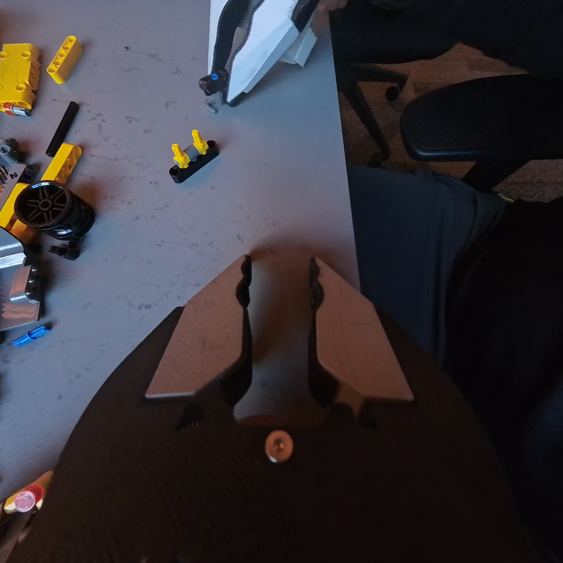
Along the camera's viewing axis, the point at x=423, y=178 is 11.2 inches out.
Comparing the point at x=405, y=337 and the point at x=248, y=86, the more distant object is the point at x=248, y=86.
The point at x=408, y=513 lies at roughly 1.6 inches from the camera.
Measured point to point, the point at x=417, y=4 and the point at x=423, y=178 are 5.9 inches apart.
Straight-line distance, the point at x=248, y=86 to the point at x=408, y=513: 9.0 inches.
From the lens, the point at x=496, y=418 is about 7.1 inches away.
